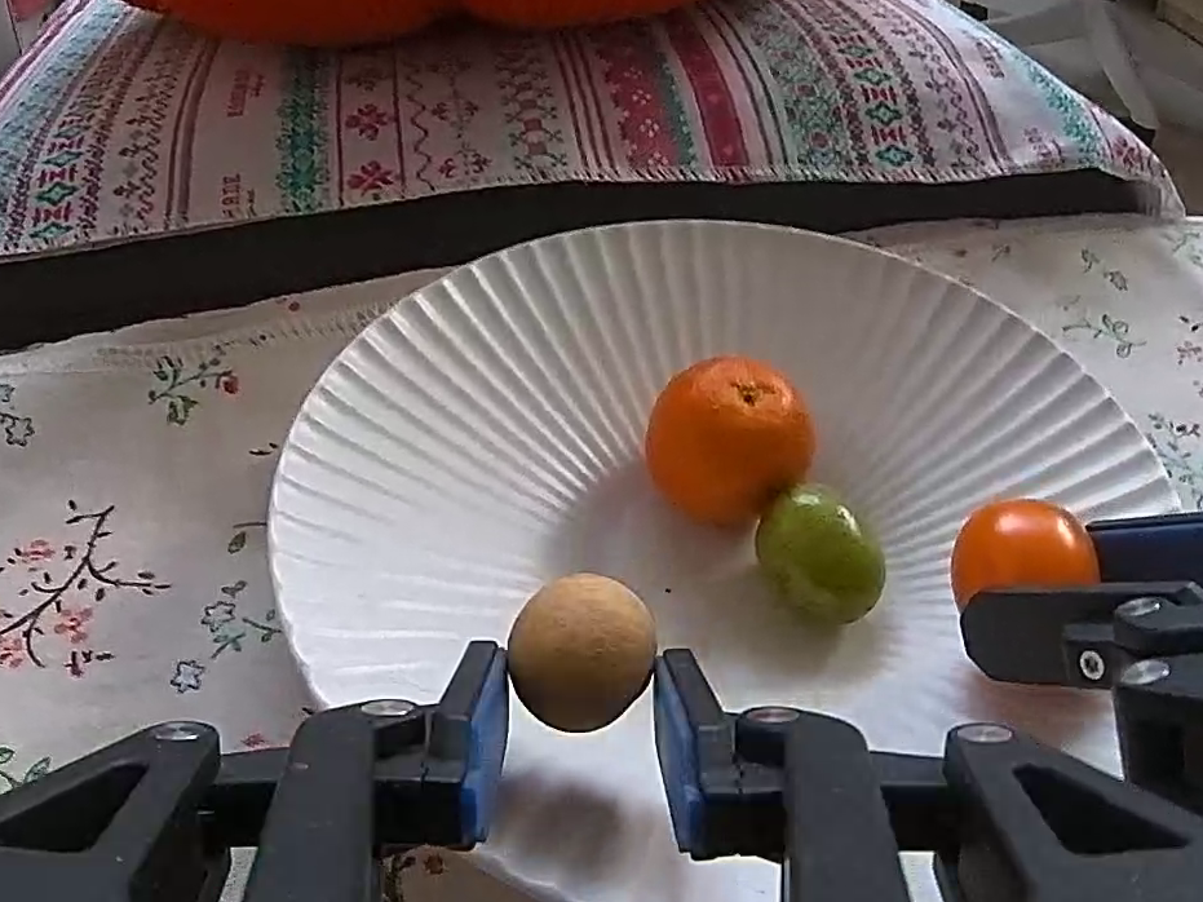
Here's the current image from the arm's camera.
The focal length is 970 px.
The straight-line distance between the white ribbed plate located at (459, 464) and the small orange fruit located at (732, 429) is 66 millimeters.
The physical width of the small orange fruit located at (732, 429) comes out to 41 millimeters.
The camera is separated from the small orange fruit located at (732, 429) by 223 millimeters.
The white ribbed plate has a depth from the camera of 232 millimeters.
